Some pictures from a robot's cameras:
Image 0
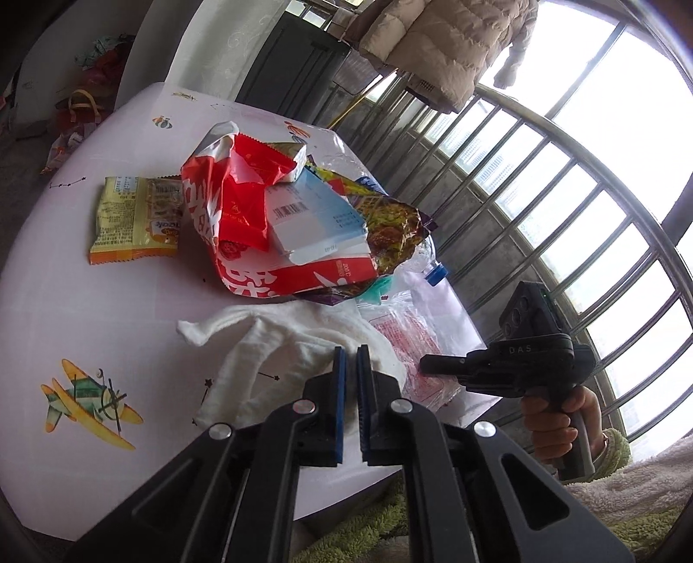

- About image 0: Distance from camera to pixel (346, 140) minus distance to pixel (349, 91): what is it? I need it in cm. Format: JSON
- {"answer_cm": 48.2}
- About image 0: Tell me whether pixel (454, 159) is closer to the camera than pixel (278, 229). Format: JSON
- {"answer": false}
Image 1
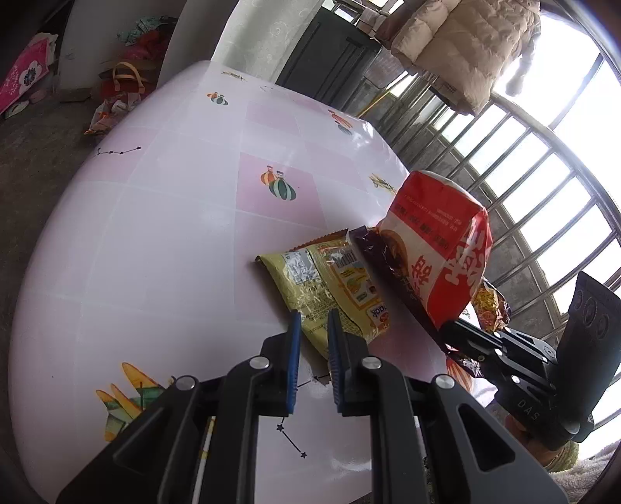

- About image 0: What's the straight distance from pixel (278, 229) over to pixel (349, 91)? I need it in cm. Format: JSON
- {"answer_cm": 140.7}
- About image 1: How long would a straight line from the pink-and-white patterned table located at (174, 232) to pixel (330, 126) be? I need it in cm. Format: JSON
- {"answer_cm": 41.5}
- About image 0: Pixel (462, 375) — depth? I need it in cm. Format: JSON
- {"answer_cm": 22.3}
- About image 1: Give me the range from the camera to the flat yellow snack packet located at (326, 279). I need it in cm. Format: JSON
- {"answer_cm": 18.4}
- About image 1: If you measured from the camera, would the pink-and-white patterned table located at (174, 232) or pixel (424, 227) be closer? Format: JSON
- {"answer": "pink-and-white patterned table located at (174, 232)"}
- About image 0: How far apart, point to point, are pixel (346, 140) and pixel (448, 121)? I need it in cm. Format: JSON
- {"answer_cm": 77.1}
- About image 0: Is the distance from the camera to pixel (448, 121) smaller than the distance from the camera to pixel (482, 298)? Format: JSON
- {"answer": false}
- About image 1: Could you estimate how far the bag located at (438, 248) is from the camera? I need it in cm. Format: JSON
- {"answer_cm": 16.4}
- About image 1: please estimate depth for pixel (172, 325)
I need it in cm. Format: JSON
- {"answer_cm": 11.7}
